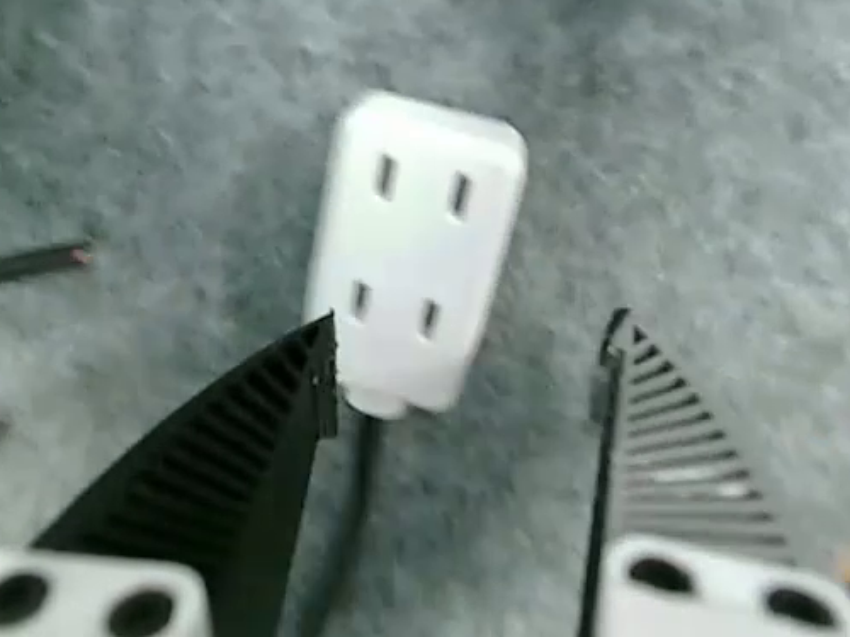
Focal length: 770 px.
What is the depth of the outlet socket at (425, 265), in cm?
12.9
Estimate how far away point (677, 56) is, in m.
0.12
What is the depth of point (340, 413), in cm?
15.5
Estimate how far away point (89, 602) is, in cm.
7.0
